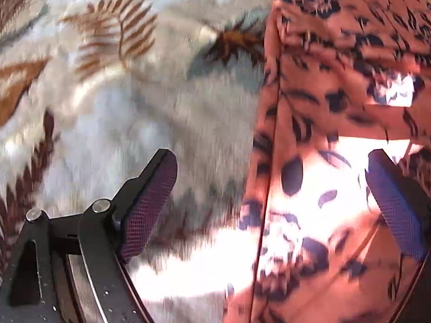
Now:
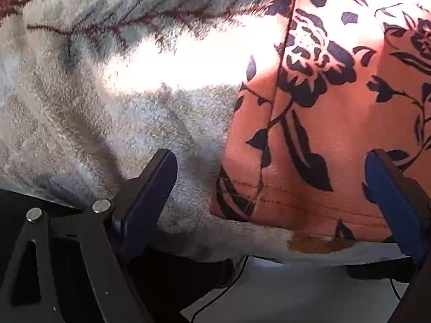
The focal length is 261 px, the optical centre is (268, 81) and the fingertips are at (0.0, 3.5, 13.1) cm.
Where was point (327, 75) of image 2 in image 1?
[299, 273]
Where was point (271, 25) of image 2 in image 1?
[244, 242]
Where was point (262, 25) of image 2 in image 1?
[236, 239]
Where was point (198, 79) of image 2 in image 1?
[192, 292]
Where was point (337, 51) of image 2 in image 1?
[310, 245]
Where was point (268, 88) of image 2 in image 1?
[246, 299]
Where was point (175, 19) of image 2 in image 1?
[160, 246]
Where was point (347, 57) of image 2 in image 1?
[320, 248]
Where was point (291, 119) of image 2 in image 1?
[268, 314]
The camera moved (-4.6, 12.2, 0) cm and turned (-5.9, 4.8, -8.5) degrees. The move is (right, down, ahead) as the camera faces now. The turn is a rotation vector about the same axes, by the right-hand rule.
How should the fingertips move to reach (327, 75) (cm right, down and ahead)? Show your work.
Match in image 1: (299, 273)
Lens distortion: too large to triangulate
Estimated depth ~ 15.7 cm
Right of the camera = (x - centre x) * depth / focal length = (327 - 268) * 15.7 / 261 = 3.5 cm
Down from the camera = (y - centre y) * depth / focal length = (75 - 81) * 15.7 / 261 = -0.4 cm
From the fingertips = (right, down, depth) - fingertips = (3.5, -0.4, 15.7) - (0.0, 3.5, 13.1) = (3.5, -3.9, 2.6) cm
Between the fingers? no
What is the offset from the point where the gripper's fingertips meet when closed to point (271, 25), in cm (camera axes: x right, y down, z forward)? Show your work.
Match in image 1: (244, 242)
Lens distortion: too large to triangulate
Estimated depth ~ 15.9 cm
Right of the camera = (x - centre x) * depth / focal length = (271 - 268) * 15.9 / 261 = 0.2 cm
Down from the camera = (y - centre y) * depth / focal length = (25 - 81) * 15.9 / 261 = -3.4 cm
From the fingertips = (right, down, depth) - fingertips = (0.2, -3.4, 15.9) - (0.0, 3.5, 13.1) = (0.2, -6.9, 2.8) cm
Between the fingers? no
